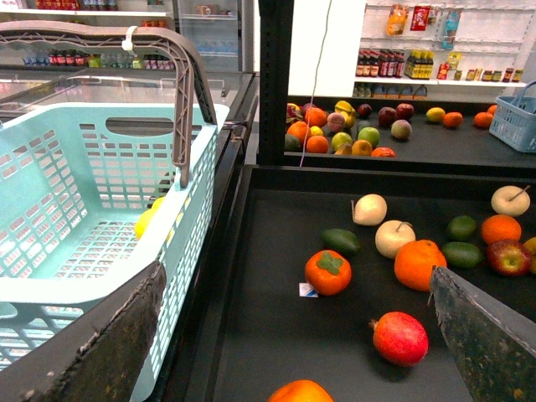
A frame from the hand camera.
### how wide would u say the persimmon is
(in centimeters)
8.1 cm

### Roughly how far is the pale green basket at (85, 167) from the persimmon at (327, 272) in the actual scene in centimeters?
45.0 cm

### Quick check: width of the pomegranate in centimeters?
7.5 cm

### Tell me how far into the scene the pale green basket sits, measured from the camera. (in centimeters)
52.5 cm

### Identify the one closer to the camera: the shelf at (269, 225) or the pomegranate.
The pomegranate

